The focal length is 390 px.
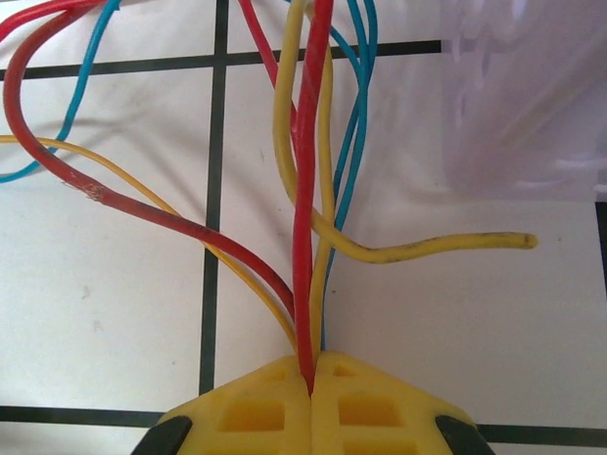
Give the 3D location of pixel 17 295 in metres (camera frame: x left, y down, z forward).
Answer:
(0.081, 0.019, 0.107)

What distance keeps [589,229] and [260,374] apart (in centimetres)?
8.6

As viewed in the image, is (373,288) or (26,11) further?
(26,11)

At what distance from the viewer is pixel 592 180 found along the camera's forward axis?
95 mm

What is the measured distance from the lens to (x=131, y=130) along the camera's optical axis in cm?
11.2

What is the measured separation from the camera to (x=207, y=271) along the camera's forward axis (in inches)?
4.04

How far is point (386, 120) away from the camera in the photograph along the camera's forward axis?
10.5 centimetres

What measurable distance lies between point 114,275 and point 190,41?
2.82 inches

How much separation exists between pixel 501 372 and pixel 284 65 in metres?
0.084

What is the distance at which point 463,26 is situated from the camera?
107 millimetres

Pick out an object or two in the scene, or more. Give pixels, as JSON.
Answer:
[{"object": "red cable", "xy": [307, 240]}]

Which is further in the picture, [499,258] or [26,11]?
[26,11]

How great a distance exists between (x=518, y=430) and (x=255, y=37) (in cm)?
12.3

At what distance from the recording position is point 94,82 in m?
0.116

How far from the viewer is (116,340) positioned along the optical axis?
0.102 meters

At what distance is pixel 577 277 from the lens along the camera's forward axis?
0.093 metres

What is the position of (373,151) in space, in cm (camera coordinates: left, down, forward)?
(-1.9, -2.0, 10.3)
